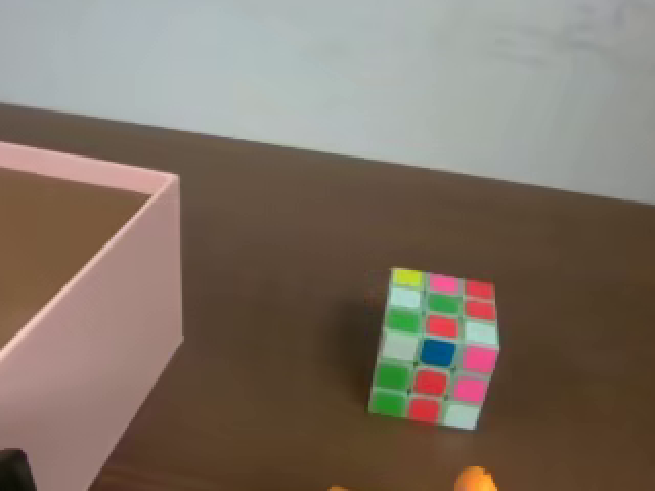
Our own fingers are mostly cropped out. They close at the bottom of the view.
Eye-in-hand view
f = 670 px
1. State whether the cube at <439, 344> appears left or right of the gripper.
right
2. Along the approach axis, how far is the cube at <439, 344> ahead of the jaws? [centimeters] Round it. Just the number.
19
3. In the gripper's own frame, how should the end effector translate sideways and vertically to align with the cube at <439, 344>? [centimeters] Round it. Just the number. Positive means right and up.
[4, -10]
